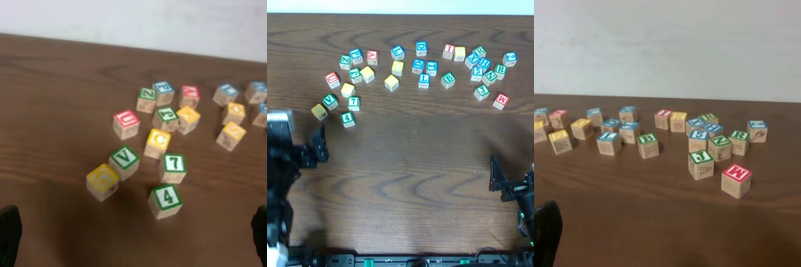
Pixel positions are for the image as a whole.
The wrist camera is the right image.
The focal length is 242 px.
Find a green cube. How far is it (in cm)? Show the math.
Location: (700, 163)
Opposite edges: (701, 150), (701, 179)
Size in the image = 179 - 150 = 29 px
Physical size: about 4.2 cm
Depth = focal length * physical size / size in the image = 242 * 4.2 / 29 = 35.0 cm
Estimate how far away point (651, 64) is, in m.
0.606
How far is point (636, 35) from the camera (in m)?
0.578
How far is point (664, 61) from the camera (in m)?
0.595
